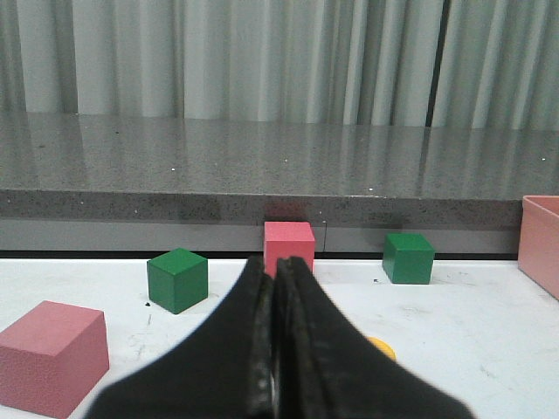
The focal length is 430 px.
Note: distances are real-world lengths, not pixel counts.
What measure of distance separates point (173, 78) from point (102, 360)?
3.016 ft

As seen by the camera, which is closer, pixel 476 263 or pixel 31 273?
pixel 31 273

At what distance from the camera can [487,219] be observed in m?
0.596

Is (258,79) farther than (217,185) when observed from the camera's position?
Yes

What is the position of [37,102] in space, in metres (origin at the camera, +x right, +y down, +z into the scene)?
(-0.628, -0.227, 1.120)

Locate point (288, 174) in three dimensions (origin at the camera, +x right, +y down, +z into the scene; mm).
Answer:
(13, -25, 669)

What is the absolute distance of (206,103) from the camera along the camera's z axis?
3.742 feet

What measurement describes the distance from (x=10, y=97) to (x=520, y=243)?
1220 millimetres

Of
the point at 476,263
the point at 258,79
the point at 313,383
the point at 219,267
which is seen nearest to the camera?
the point at 313,383

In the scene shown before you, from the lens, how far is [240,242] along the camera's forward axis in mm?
591

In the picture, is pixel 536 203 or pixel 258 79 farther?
pixel 258 79

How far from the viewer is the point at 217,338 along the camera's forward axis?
76mm

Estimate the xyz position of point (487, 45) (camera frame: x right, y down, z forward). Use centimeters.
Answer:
(55.3, -38.5, 115.2)

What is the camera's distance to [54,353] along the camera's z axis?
0.311 meters

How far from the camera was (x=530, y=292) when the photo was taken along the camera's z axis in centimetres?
53.8

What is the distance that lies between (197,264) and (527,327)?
364mm

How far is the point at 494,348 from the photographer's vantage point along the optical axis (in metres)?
0.432

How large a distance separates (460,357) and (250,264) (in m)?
0.380

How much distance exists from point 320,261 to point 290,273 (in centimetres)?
49.5

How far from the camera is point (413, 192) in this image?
60.3 centimetres

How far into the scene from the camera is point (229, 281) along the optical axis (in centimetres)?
53.3

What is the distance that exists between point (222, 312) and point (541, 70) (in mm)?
1397

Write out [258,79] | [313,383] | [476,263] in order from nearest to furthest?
[313,383]
[476,263]
[258,79]
